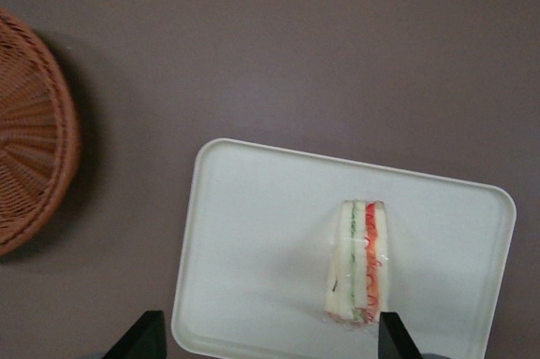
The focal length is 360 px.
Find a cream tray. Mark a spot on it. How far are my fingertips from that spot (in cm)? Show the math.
Where the fingertips would meet: pixel (275, 316), depth: about 16.3 cm
Cream tray: pixel (243, 252), depth: about 43.5 cm
Ahead = object depth - fingertip depth = 43.5 - 16.3 = 27.2 cm
Right of the fingertips: about -5.8 cm
Down from the fingertips: about 1.1 cm
Straight-line distance = sqrt(ahead^2 + right^2 + down^2) = sqrt(27.2^2 + (-5.8)^2 + 1.1^2) = 27.8 cm
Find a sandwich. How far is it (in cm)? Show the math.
Pixel: (358, 262)
Edge pixels: (356, 201), (356, 323)
Apparent size = 323 - 201 = 122 px
True size: about 13.1 cm
Distance = focal length * true size / apparent size = 360 * 13.1 / 122 = 38.7 cm
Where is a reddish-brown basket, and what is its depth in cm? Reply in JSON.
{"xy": [27, 149], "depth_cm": 42.3}
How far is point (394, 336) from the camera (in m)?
0.12
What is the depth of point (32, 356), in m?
0.46
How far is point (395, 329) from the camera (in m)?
0.13
